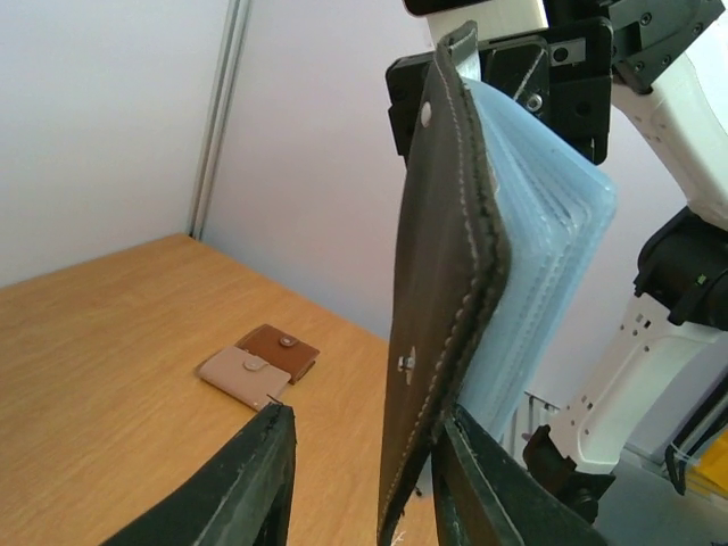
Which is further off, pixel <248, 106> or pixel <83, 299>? pixel <248, 106>
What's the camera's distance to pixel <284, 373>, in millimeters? 642
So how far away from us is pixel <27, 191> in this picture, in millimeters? 604
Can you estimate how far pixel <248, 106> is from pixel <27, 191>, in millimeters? 401
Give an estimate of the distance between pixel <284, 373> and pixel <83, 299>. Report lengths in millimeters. 324
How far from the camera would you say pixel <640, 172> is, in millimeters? 670
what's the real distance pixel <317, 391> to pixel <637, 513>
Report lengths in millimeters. 501
